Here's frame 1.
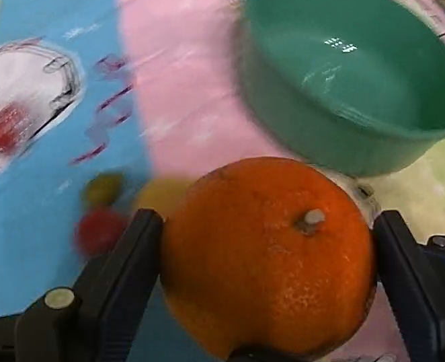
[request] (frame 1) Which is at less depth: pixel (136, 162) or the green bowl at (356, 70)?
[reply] pixel (136, 162)
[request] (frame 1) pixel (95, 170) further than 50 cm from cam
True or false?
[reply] False.
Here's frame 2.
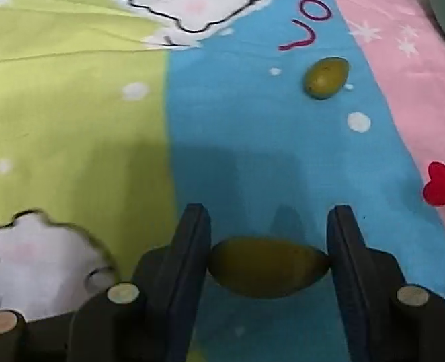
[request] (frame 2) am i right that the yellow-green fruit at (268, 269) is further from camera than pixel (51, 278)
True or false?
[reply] False.
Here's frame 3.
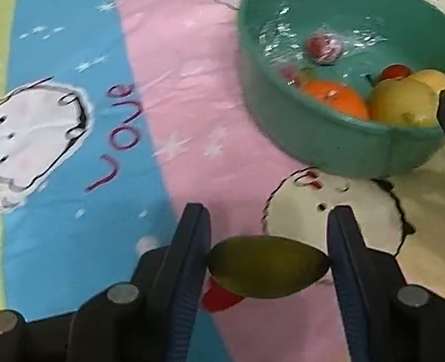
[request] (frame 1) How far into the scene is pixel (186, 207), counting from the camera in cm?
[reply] 11.4
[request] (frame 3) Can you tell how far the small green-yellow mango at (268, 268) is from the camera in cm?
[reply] 11.3
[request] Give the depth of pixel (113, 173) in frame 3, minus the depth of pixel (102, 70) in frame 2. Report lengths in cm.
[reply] 10.0
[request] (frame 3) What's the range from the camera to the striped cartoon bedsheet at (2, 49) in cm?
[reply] 35.5
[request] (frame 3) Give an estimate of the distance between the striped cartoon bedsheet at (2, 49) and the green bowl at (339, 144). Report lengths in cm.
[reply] 32.9
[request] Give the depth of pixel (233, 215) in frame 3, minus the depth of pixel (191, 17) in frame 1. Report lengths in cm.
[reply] -10.3
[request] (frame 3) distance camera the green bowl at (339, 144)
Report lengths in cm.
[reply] 25.8
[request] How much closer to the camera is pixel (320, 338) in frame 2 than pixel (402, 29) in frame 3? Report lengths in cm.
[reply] 21.6
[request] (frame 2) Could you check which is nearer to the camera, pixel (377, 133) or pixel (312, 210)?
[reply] pixel (312, 210)
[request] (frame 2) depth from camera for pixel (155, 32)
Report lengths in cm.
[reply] 20.3
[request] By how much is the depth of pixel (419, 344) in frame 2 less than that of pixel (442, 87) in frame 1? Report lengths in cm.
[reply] 26.3
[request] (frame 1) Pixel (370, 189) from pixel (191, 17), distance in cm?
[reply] 23.0
